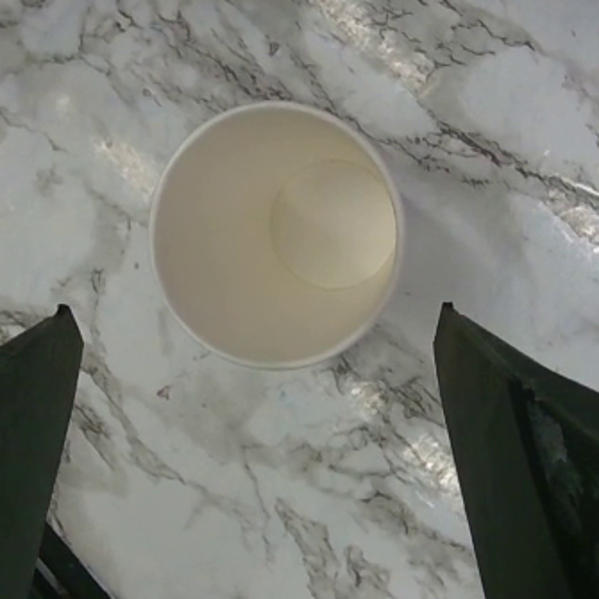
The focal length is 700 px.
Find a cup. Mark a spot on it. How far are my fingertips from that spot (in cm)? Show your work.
Where the fingertips would meet: pixel (255, 332), depth ≈ 14.9 cm
Cup: pixel (276, 204), depth ≈ 34.6 cm
Forward = object depth − fingertip depth = 34.6 − 14.9 = 19.7 cm
Right of the fingertips ≈ 0.2 cm
Down from the fingertips ≈ -3.7 cm
Distance = √(forward² + right² + down²) = √(19.7² + 0.2² + (-3.7)²) = 20.0 cm
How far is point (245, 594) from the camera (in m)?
0.363
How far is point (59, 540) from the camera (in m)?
0.393
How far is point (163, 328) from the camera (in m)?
0.366
